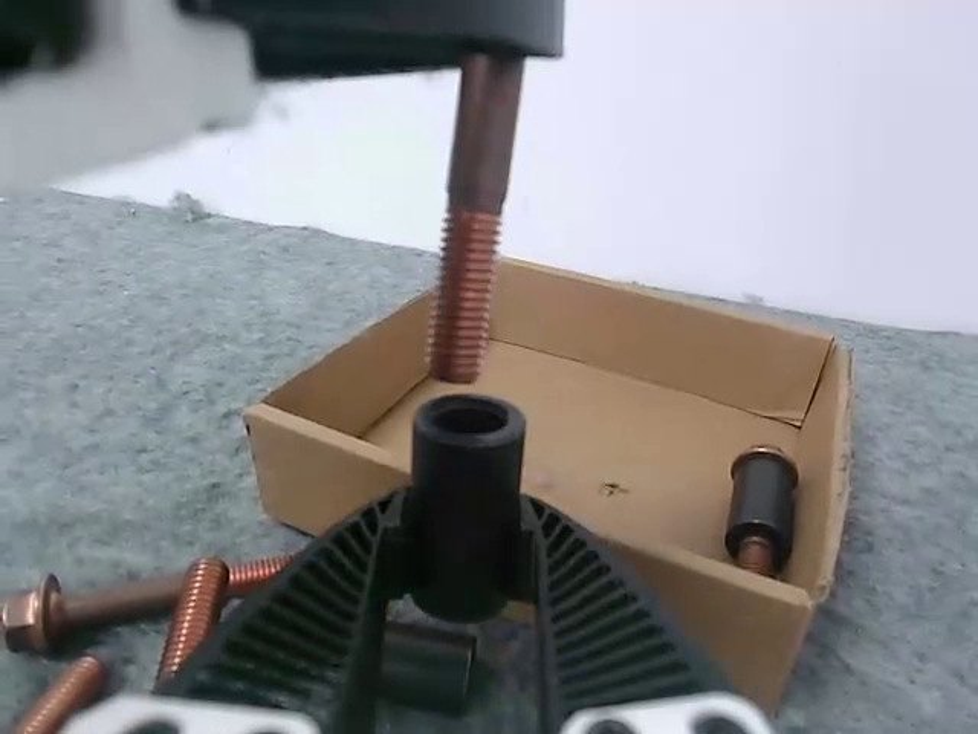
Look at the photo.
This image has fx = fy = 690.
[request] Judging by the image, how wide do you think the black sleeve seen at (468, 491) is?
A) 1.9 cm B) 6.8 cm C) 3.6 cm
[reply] A) 1.9 cm
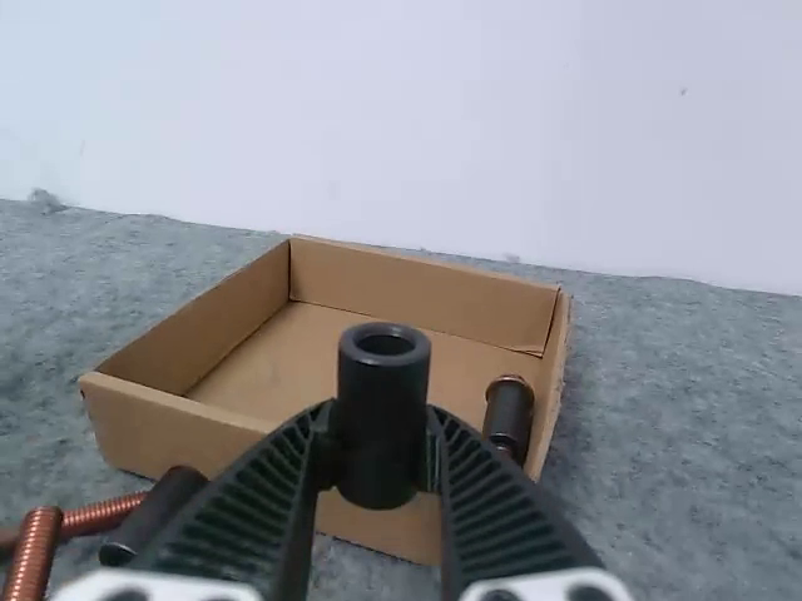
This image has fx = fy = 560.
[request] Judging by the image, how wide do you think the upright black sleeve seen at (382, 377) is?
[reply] 1.9 cm.
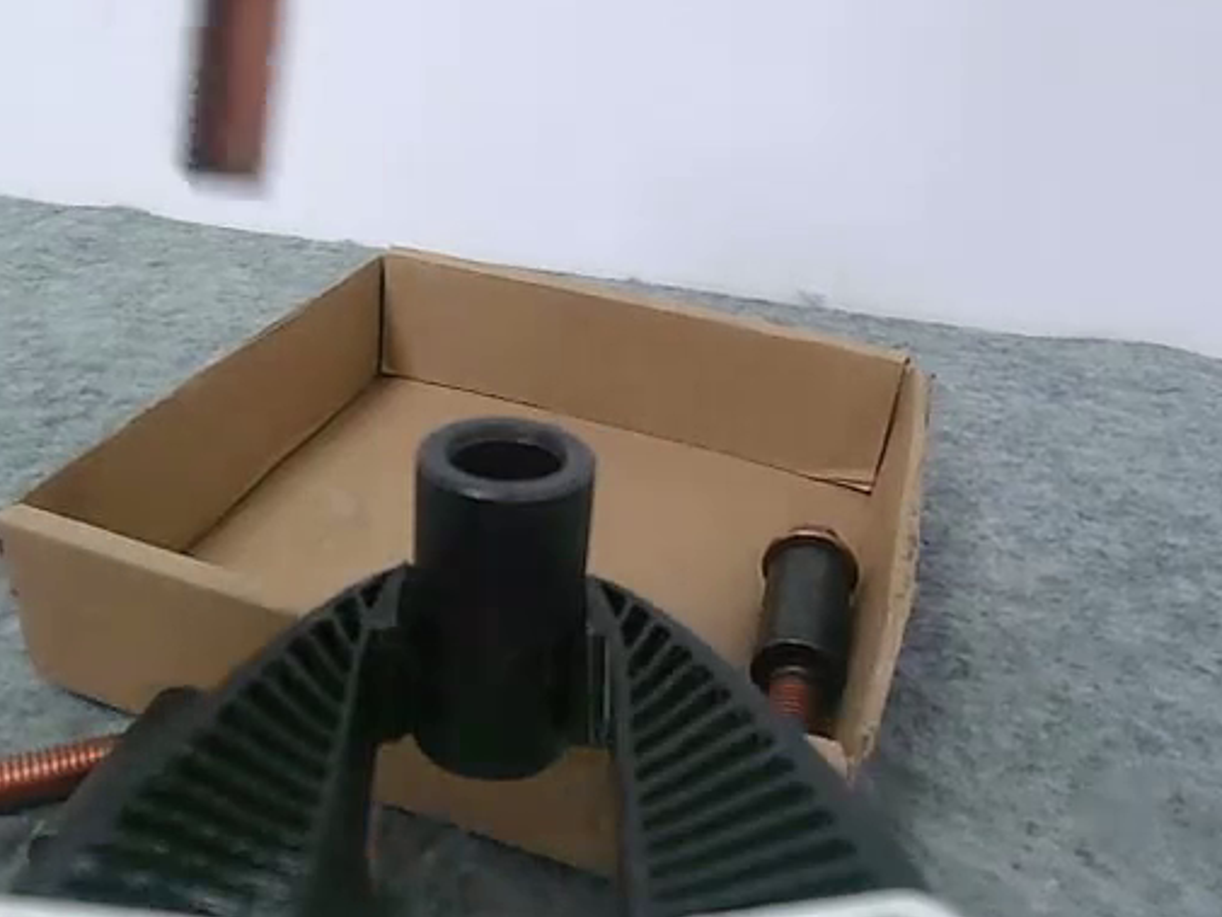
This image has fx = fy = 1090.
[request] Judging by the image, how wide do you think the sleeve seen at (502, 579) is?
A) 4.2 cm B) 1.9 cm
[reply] B) 1.9 cm
